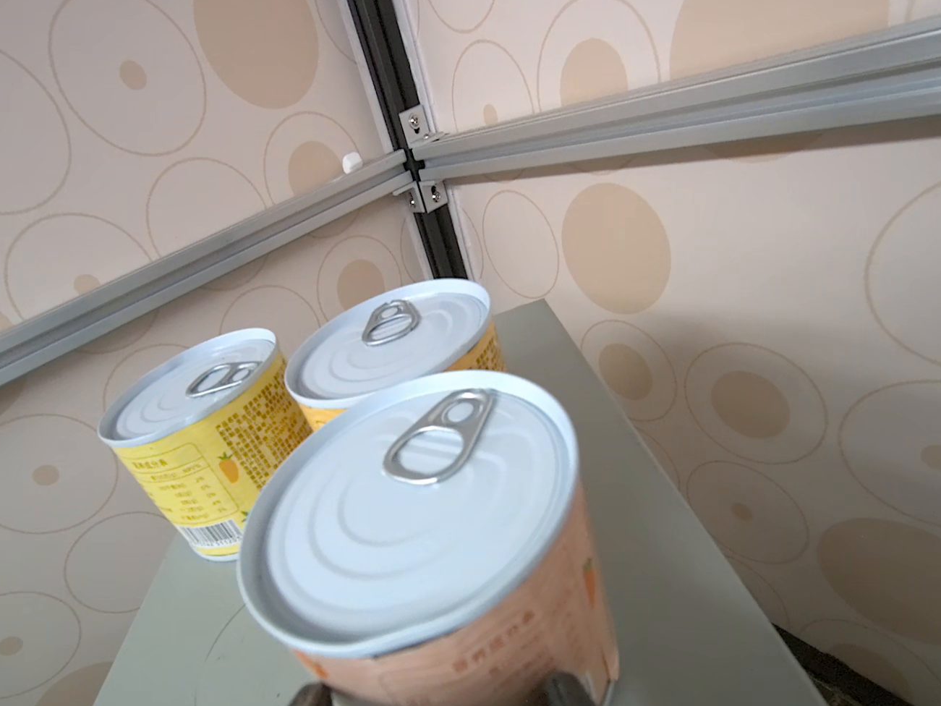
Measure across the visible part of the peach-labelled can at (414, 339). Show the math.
True size ≈ 7.3 cm
Edge pixels: (285, 380), (492, 316)
Apparent size = √((492 - 285)² + (380 - 316)²) = 217 px
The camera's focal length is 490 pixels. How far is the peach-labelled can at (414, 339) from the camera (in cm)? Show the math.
Depth = focal length · true size / apparent size = 490 · 7.3 / 217 = 16.5 cm
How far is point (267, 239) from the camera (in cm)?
44.4
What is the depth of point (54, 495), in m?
0.431
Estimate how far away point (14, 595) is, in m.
0.436
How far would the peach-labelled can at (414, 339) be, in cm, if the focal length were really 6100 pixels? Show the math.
Depth = focal length · true size / apparent size = 6100 · 7.3 / 217 = 205.2 cm
